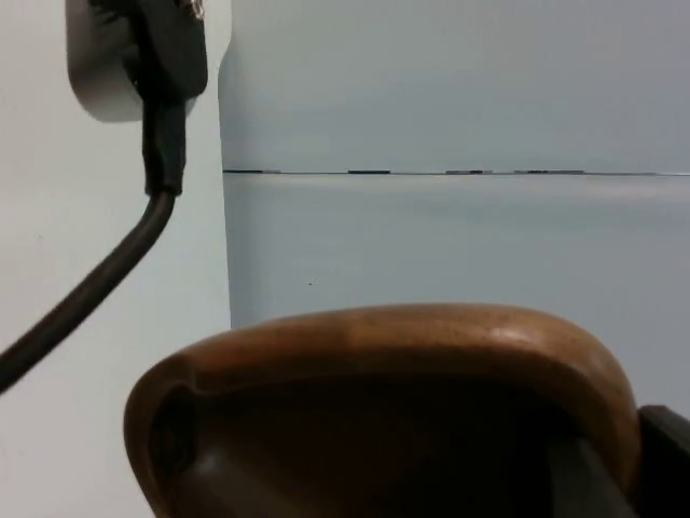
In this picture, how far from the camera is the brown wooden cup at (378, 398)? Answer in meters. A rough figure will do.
0.12 meters.
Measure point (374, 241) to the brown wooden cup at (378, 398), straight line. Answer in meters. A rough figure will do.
0.51 meters.
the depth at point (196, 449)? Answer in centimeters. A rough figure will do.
13 centimeters.
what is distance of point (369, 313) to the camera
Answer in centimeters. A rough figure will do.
12 centimeters.
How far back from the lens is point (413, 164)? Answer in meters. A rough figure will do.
0.60 meters.
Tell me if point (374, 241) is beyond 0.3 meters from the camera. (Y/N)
Y.
